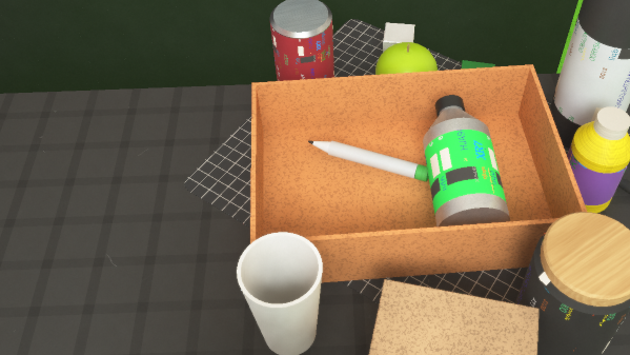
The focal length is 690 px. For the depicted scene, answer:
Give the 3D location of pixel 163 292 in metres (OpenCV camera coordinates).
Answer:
(-0.143, 0.108, 0.671)

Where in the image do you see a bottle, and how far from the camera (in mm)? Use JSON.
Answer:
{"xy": [463, 168], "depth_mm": 646}

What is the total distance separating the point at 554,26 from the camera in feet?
4.023

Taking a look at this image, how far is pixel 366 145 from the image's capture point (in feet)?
2.509

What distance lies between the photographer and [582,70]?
26.47 inches

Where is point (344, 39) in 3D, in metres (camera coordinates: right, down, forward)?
(0.038, -0.176, 0.878)

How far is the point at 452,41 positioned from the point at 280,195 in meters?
0.654

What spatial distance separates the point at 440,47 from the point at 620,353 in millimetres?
764

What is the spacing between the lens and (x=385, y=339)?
542 mm

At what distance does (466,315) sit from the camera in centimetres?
55.0

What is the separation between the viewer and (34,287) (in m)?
0.681

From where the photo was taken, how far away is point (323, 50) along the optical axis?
731 mm

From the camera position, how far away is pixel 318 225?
704 millimetres

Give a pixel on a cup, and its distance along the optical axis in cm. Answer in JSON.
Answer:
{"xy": [283, 281], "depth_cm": 61.7}
